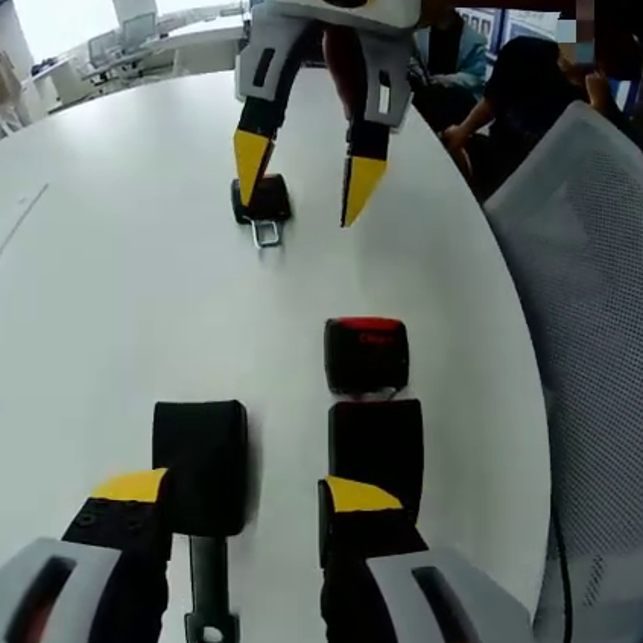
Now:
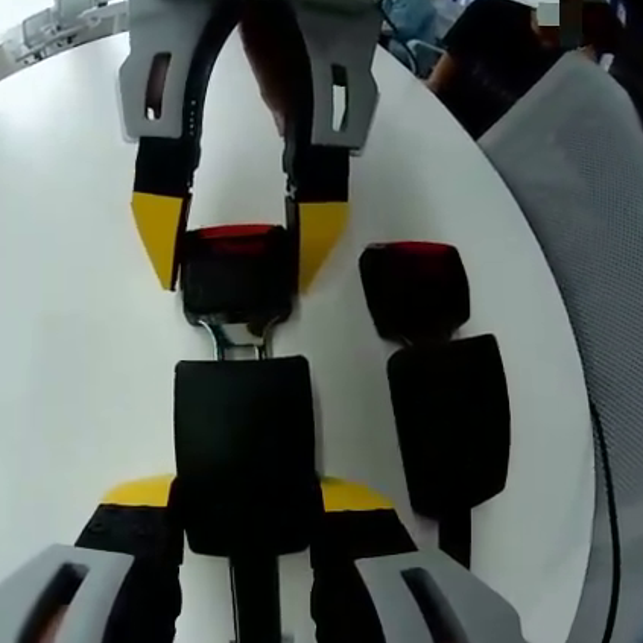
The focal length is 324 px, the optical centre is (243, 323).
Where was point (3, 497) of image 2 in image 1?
[29, 465]
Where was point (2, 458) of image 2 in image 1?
[34, 437]
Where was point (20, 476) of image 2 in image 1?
[45, 451]
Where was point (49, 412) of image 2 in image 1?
[74, 410]
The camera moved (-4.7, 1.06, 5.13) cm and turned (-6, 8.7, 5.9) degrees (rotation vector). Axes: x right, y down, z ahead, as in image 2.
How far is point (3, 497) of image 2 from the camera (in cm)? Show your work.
Match in image 1: (29, 465)
Lens distortion: too large to triangulate
Depth by eye ~ 11.9 cm
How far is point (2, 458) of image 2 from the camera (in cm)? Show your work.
Match in image 1: (34, 437)
Lens distortion: too large to triangulate
Depth by eye ~ 12.8 cm
